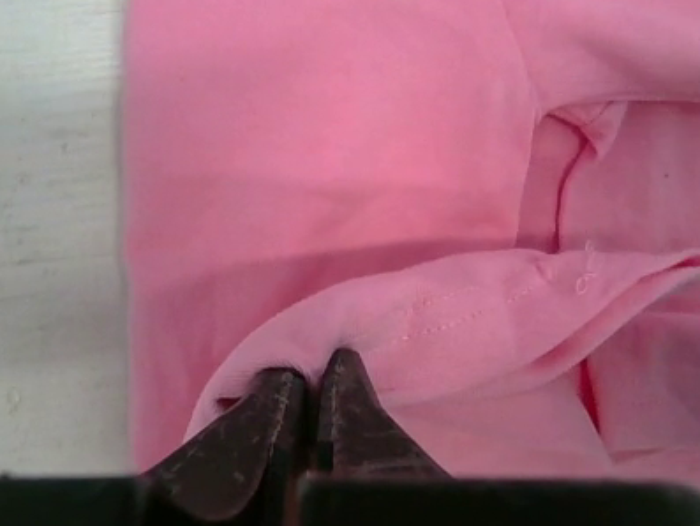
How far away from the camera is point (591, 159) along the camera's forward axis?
21.8 cm

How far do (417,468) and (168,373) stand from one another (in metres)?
0.130

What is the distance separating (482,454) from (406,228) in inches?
2.83

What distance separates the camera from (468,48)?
0.197m

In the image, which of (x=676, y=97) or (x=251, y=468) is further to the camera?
(x=676, y=97)

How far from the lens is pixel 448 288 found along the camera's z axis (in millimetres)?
190

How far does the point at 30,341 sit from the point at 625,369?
17.7 cm

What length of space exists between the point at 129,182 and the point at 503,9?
0.115m

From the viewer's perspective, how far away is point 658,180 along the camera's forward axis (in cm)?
22.3

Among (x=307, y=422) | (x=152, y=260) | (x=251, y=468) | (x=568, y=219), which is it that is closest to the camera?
(x=251, y=468)

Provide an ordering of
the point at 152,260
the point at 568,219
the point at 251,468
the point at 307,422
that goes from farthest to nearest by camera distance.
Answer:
the point at 568,219, the point at 152,260, the point at 307,422, the point at 251,468

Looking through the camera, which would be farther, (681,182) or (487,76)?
(681,182)

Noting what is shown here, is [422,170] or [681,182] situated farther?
[681,182]

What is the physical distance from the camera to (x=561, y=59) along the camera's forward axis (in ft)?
0.662

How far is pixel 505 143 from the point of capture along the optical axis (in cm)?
20.5

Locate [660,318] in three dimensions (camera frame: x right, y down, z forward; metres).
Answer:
(0.095, 0.017, 0.212)

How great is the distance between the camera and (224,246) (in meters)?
0.194

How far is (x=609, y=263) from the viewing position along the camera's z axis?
21.5cm

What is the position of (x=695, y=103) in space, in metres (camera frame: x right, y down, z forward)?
(0.110, -0.051, 0.221)

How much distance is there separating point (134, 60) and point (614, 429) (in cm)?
17.6

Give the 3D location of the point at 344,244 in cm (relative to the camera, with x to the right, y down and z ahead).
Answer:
(-0.2, -0.5, 20.1)

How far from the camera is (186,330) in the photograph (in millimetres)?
197
